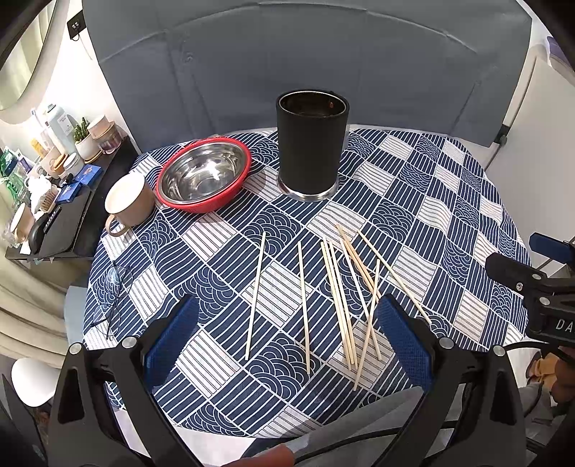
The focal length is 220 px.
**Which lies at a shorter distance from the camera: the tall black cylindrical holder at 312,144 or the surface at 347,373?
Options: the tall black cylindrical holder at 312,144 | the surface at 347,373**
the surface at 347,373

**Looking at this photo, is the surface at 299,332 farther from the camera than the surface at 297,162?
Options: Yes | No**
No

**Is the surface at 303,236 further away from the camera than the surface at 343,161?
Options: No | Yes**
No

**Would you say the beige mug at 128,199 lies more than 50 centimeters from where the camera is?
Options: Yes | No**
No

